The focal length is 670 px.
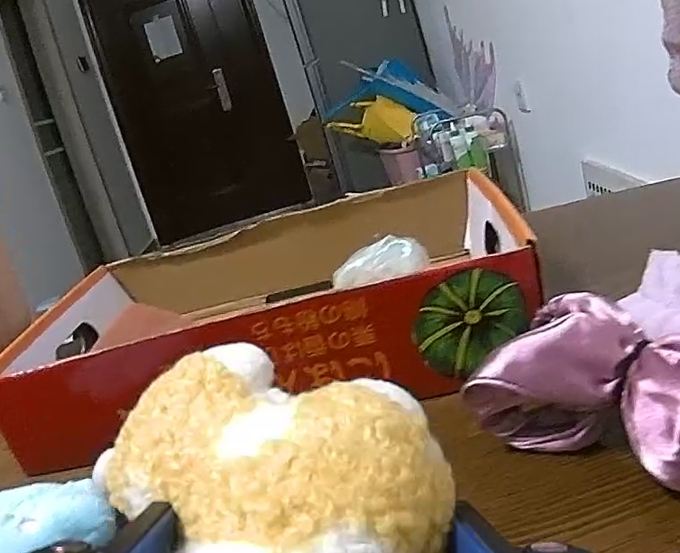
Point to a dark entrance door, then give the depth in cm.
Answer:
(183,87), 461.1 cm

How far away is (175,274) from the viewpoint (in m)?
0.570

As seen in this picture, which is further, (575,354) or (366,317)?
(366,317)

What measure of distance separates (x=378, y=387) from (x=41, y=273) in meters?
3.174

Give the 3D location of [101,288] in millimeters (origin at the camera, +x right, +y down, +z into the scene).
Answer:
(-202, 7, 546)

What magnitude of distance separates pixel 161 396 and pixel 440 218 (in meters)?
0.411

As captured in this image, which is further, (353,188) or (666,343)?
(353,188)

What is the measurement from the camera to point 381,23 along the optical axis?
9.548 ft

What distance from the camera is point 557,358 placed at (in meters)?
0.252

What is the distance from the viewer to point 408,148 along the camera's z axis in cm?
251.2

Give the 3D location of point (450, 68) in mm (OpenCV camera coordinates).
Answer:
(440, -836, 2573)

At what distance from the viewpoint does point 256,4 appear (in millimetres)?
4491

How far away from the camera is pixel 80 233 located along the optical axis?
3.736 meters

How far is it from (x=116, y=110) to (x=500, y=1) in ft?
11.623

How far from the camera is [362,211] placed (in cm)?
54.4

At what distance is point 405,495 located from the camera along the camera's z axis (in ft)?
0.391

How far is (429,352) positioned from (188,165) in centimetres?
466.3

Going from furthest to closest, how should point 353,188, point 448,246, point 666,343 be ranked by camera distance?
point 353,188
point 448,246
point 666,343
